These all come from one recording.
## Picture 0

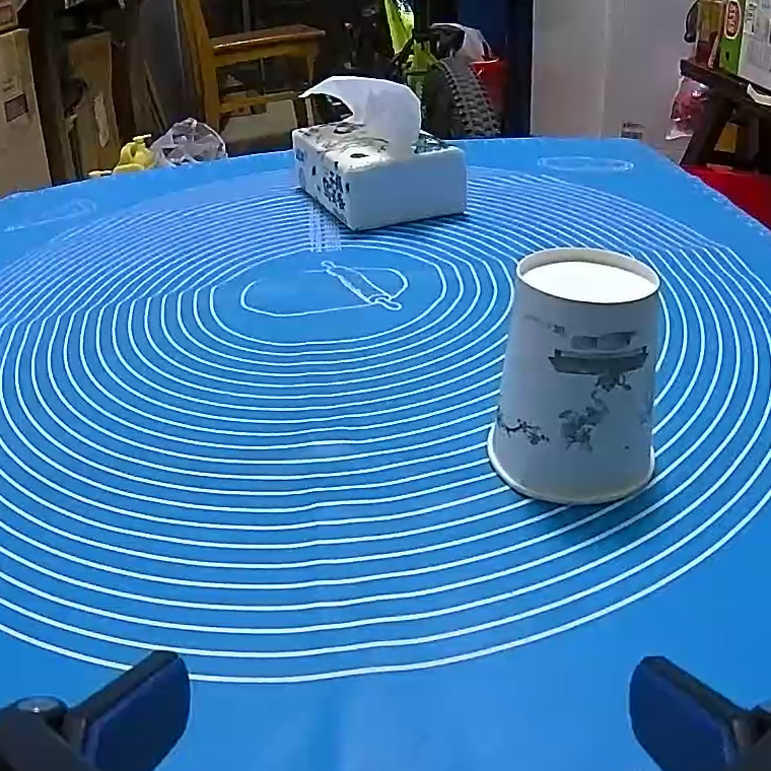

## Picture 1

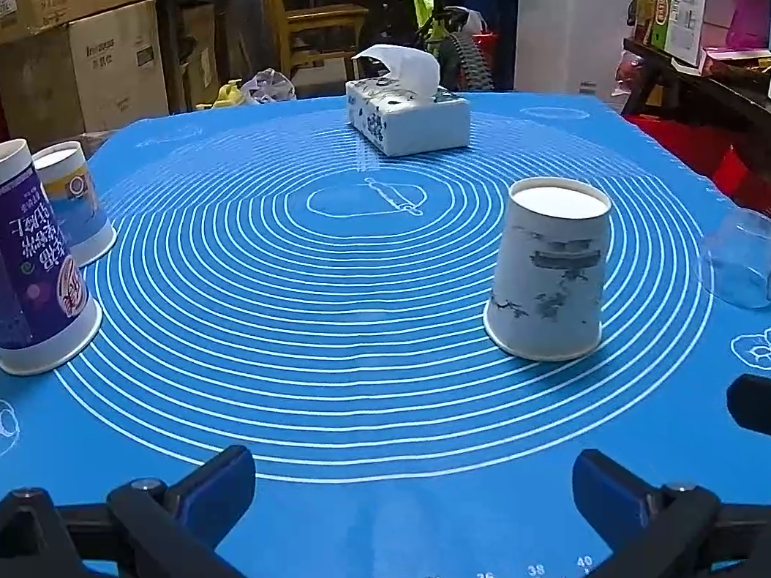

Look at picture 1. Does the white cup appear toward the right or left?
right
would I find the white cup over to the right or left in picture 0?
right
